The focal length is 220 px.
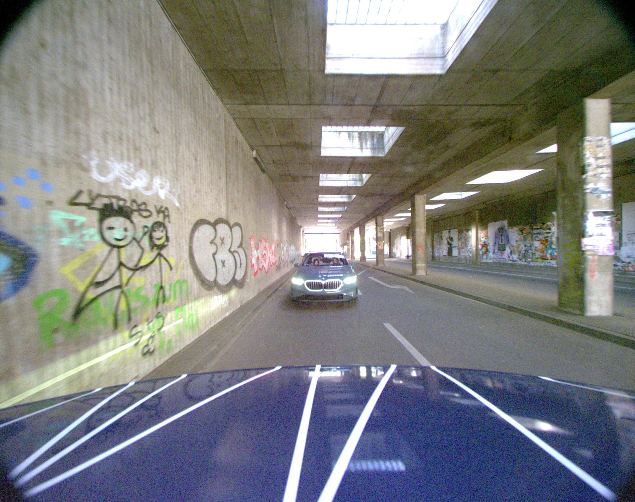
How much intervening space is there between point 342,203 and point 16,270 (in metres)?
14.9

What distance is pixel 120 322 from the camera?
7.89 feet

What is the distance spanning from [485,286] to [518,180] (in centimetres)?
640

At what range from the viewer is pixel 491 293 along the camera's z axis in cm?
715

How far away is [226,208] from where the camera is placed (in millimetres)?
5297

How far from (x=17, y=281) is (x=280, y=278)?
446 inches

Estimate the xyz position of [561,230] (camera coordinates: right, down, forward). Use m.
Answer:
(4.90, -0.46, 4.50)

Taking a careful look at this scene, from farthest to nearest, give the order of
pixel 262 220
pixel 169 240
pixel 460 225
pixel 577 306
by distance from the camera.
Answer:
1. pixel 460 225
2. pixel 262 220
3. pixel 577 306
4. pixel 169 240

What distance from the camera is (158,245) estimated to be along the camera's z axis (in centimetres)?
298

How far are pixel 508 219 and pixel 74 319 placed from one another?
20.6 metres

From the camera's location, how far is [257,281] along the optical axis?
7.83 metres

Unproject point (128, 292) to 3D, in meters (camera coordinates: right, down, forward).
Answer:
(-2.15, 0.44, 2.51)

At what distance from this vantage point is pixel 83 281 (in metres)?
2.03

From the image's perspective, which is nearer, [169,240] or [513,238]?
[169,240]

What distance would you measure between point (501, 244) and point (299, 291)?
17.2 meters

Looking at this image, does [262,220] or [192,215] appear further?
[262,220]

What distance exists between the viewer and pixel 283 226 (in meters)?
14.4

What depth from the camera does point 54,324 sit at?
1.79 m

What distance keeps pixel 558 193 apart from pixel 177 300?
7315 millimetres

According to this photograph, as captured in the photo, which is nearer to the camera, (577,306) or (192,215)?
(192,215)

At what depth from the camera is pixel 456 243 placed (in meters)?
21.4

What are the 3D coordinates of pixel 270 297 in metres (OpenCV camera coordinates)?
(-1.73, 1.57, 8.01)

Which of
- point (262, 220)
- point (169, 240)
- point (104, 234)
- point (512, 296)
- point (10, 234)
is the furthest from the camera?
point (262, 220)
